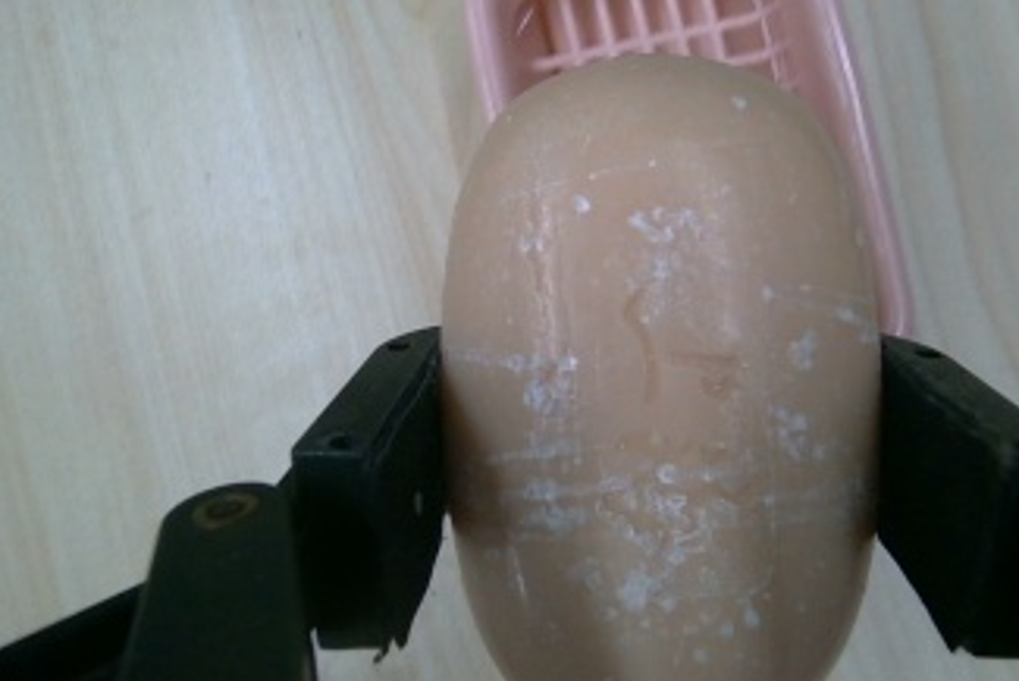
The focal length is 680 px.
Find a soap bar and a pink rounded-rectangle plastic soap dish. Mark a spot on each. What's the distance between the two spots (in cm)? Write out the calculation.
Soap bar: at (663, 387), depth: about 7.1 cm
Pink rounded-rectangle plastic soap dish: at (569, 4), depth: about 16.0 cm
Gap in the image plane: about 8.2 cm
Depth gap = 16.0 - 7.1 = 8.9 cm
Straight-line distance = sqrt(gap in the image plane^2 + depth gap^2) = sqrt(8.2^2 + 8.9^2) = 12.1 cm
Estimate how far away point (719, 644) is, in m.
0.070
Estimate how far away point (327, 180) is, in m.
0.183
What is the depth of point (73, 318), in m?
0.181
